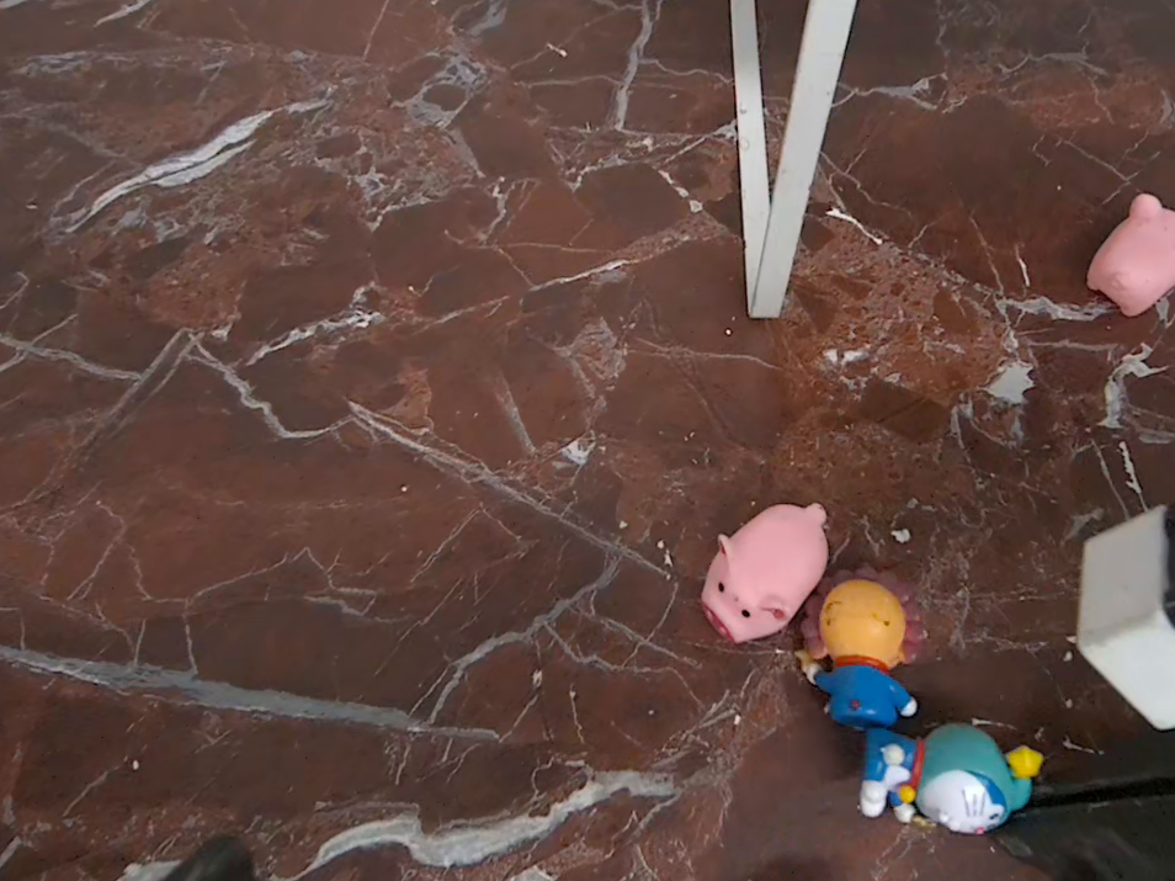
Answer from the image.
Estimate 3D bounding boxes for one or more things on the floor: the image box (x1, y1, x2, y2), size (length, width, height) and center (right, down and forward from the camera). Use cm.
- pink pig toy: [703, 504, 828, 642], [4.9, 3.0, 2.7], [6.1, 4.2, 28.1] cm

